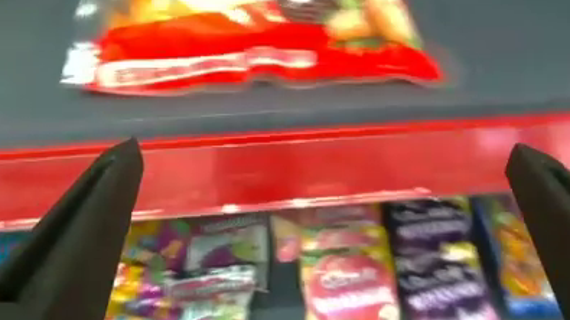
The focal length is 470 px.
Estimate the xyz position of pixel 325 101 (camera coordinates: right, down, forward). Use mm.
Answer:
(19, -28, 229)

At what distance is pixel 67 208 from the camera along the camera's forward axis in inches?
3.96

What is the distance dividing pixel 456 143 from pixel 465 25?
0.093m

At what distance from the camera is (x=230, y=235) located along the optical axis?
0.645 m

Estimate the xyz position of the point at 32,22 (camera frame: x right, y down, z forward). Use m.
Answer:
(-0.149, -0.081, 0.286)

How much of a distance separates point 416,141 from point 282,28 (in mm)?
83

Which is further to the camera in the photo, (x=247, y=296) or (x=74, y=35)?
(x=247, y=296)

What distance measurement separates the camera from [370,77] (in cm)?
23.5

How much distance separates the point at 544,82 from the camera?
0.244 metres

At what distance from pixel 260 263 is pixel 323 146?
0.416 meters

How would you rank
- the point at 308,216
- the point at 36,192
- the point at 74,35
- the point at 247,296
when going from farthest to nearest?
the point at 308,216 > the point at 247,296 > the point at 74,35 > the point at 36,192

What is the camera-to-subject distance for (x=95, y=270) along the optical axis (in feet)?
0.323

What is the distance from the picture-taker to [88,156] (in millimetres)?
221

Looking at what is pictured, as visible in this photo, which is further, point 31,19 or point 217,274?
point 217,274

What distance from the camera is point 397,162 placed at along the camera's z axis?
230 millimetres

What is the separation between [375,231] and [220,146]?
45.2 centimetres

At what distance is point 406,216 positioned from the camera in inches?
25.99

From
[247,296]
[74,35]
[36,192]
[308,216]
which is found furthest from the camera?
[308,216]

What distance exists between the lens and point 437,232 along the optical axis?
64.1 cm

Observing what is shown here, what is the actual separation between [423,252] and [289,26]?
1.558 feet

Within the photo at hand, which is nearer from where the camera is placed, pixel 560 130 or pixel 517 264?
pixel 560 130

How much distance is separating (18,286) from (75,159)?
0.481 feet

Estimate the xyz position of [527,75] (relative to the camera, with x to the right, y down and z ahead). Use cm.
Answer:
(12.6, -4.4, 24.8)
